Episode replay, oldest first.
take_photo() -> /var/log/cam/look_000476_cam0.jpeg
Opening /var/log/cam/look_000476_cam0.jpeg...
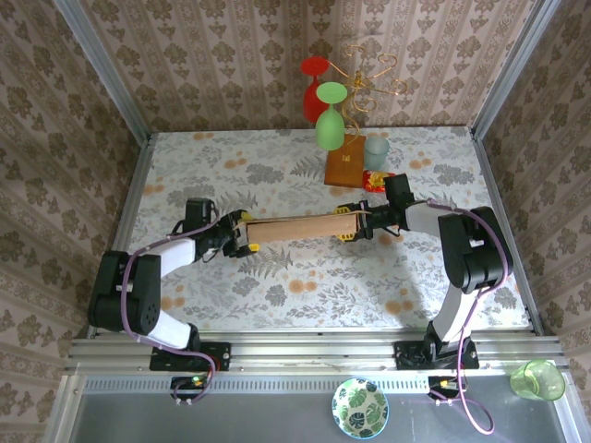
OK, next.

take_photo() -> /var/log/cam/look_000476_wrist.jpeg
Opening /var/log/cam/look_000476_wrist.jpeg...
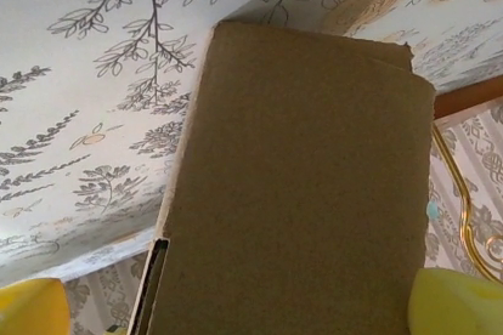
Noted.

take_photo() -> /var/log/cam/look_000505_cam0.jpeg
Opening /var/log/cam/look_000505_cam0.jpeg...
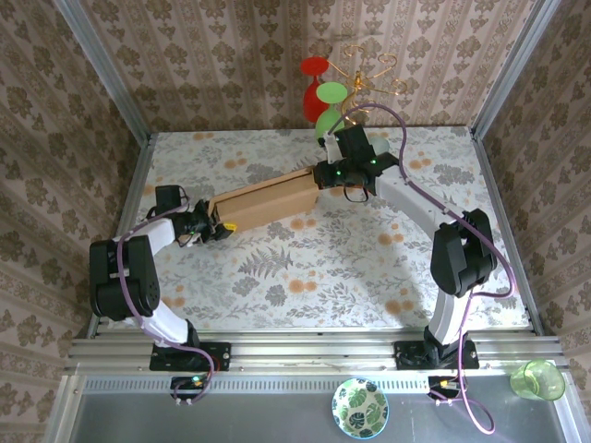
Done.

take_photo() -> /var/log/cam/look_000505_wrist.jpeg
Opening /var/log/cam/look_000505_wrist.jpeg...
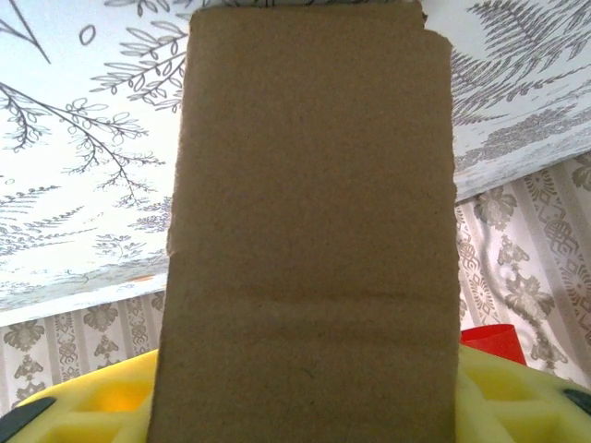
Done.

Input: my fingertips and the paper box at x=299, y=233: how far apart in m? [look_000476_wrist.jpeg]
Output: 0.017 meters
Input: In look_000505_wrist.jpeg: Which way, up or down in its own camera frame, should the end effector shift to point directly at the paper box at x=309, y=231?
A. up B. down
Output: A.
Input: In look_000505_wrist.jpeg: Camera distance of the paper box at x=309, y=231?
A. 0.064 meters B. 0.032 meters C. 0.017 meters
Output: A.
